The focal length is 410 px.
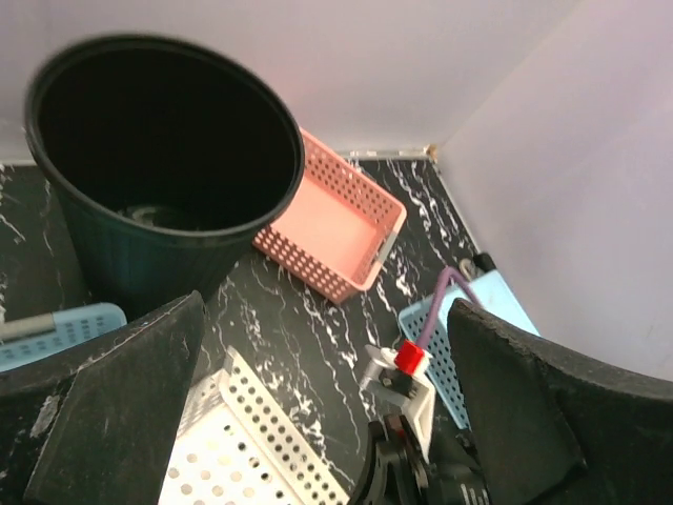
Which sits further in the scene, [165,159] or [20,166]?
[20,166]

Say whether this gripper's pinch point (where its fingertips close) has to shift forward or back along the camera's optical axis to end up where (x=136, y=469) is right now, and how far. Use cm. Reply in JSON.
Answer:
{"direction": "back", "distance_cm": 5.0}

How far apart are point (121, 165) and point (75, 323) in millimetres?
193

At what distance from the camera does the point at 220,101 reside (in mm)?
463

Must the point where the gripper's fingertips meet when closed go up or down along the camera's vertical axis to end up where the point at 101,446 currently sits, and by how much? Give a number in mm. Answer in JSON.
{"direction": "down", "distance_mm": 21}

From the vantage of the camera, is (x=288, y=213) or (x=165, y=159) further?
(x=288, y=213)

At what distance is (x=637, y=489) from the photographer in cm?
6.1

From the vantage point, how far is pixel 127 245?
0.34m

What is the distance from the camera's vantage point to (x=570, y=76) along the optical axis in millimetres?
743

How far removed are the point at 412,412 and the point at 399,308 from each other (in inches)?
17.75

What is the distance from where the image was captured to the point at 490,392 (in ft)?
0.36

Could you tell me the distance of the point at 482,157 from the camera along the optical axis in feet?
3.00

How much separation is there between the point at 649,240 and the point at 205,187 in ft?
2.31

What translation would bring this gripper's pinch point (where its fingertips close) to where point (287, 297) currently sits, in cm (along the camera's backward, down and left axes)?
(-49.0, 4.6, 6.2)

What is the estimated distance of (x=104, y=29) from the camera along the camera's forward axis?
18.82 inches

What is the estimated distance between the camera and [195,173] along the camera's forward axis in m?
0.54

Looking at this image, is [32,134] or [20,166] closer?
[32,134]

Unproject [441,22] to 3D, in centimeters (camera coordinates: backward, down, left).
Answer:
(-65.7, -37.5, -18.1)

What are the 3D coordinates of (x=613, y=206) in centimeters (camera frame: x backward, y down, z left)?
(-70.6, -8.4, -49.4)

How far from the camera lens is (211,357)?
21.61 inches

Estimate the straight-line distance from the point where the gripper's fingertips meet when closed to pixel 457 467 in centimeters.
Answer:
20.0

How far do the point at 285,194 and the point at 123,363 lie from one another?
30.2cm

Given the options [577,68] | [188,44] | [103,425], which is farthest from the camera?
[577,68]

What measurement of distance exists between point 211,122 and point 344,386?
405 mm

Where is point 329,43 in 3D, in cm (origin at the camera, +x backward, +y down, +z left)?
(-61.8, -31.9, -0.1)

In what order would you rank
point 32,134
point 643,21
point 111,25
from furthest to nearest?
point 643,21 > point 111,25 > point 32,134

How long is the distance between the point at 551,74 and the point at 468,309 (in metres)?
0.82
